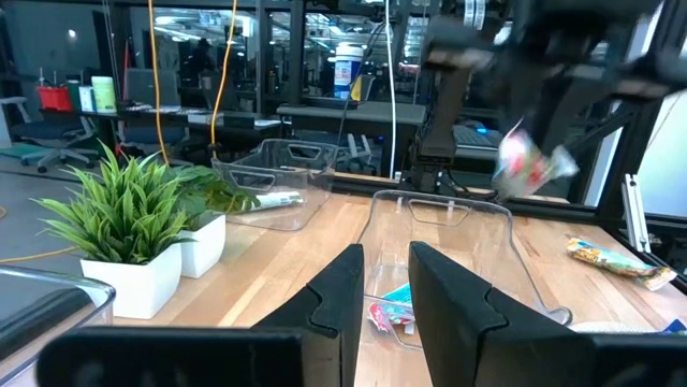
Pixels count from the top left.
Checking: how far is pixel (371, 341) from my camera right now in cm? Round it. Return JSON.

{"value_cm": 35}

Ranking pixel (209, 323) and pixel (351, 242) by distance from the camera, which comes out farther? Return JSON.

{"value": "pixel (351, 242)"}

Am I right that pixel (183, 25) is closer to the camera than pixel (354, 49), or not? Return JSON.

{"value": false}

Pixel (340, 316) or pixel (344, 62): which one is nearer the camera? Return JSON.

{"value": "pixel (340, 316)"}

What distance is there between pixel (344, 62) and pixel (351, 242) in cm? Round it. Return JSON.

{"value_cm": 227}

